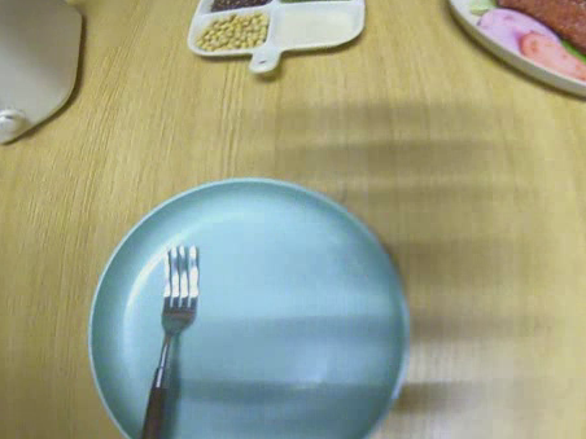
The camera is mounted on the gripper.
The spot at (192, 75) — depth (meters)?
Roughly 0.360 m.

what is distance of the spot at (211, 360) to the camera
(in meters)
0.249 m, roughly.

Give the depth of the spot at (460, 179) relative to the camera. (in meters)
I'd say 0.273 m.

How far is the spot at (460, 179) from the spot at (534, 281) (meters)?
That's roughly 0.090 m.

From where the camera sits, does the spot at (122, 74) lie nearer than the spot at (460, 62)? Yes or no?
no

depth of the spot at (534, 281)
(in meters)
0.235 m, roughly.

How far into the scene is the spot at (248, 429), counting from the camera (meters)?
I'd say 0.225 m.

